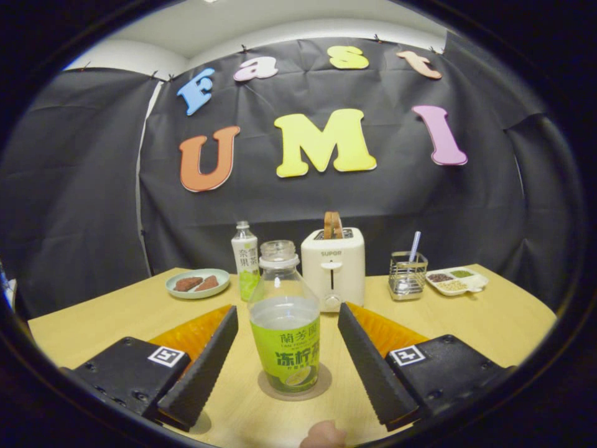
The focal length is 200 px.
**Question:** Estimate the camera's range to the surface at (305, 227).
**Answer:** 63.5 cm.

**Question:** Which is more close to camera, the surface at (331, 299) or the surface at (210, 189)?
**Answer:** The surface at (331, 299).

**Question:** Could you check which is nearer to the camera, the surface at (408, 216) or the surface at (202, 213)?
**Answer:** The surface at (408, 216).

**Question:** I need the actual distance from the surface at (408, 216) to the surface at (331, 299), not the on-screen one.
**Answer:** 39.6 cm.

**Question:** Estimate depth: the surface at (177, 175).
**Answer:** 73.7 cm.

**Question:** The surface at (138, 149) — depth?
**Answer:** 74.1 cm.

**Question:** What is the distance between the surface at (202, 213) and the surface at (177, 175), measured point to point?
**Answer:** 25.5 cm.

